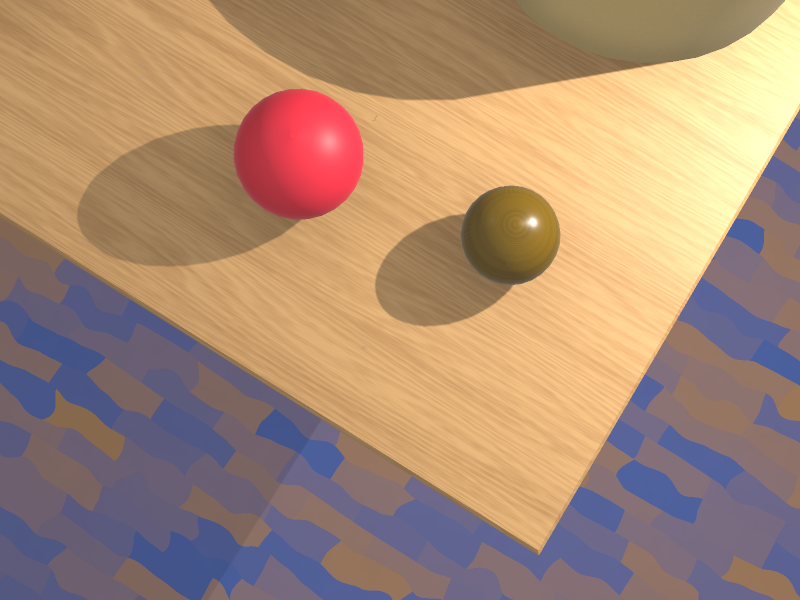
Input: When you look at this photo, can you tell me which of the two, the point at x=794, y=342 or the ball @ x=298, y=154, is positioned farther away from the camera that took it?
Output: point at x=794, y=342
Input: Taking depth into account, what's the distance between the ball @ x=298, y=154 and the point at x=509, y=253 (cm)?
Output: 11.4
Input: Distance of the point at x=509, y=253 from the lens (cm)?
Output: 53.7
